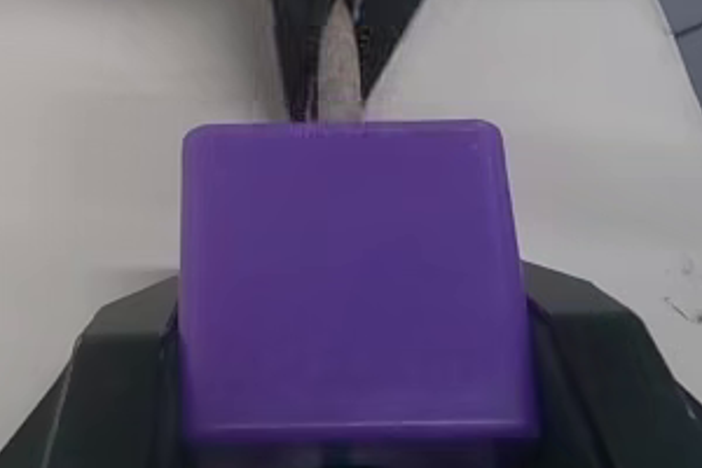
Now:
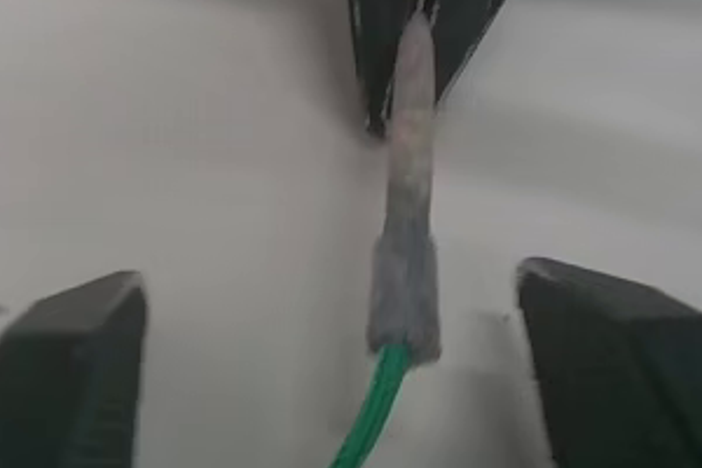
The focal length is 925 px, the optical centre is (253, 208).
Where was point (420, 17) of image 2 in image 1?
moved
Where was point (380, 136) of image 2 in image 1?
moved
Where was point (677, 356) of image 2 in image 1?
on the gripper
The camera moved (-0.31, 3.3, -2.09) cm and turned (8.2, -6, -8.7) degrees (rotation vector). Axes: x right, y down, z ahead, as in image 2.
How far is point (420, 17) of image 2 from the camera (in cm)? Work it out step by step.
Match in image 1: it moved, so can't triangulate
Estimated depth ≈ 12.1 cm
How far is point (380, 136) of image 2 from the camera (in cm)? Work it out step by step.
Match in image 1: it moved, so can't triangulate
Estimated depth ≈ 12.7 cm
